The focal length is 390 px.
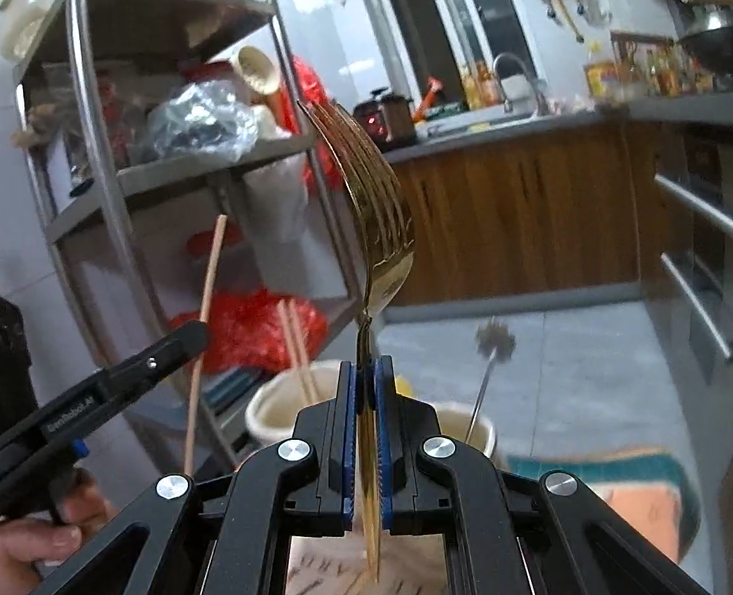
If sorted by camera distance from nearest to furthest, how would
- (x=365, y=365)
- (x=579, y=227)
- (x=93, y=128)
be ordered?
(x=365, y=365) → (x=93, y=128) → (x=579, y=227)

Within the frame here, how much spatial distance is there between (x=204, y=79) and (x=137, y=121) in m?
0.241

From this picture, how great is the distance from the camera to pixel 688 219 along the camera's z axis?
65.1 centimetres

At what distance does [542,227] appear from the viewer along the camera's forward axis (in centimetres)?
141.7

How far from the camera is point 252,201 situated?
1.081 meters

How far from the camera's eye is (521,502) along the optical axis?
0.223ft

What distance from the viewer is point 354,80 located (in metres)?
1.861

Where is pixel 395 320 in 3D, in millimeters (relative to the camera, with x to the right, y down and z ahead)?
(138, 110, 1897)

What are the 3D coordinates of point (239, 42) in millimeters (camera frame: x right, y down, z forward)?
(-454, -902, 1135)

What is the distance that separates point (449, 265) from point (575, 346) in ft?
2.081

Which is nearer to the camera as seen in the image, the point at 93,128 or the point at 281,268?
the point at 93,128

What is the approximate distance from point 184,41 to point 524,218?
1319 mm

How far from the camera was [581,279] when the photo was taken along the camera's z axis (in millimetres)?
1434

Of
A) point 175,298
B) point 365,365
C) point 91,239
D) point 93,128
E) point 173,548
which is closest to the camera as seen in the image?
point 173,548

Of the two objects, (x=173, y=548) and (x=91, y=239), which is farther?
(x=91, y=239)

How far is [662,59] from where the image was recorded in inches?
41.13

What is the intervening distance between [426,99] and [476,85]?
0.964 feet

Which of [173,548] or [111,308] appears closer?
[173,548]

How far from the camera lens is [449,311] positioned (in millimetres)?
1746

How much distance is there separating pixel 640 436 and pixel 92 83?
1.368 meters

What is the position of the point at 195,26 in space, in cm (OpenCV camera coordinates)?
(-40.9, -63.8, 70.6)

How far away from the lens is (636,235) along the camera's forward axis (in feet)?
4.127

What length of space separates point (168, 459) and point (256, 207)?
735mm
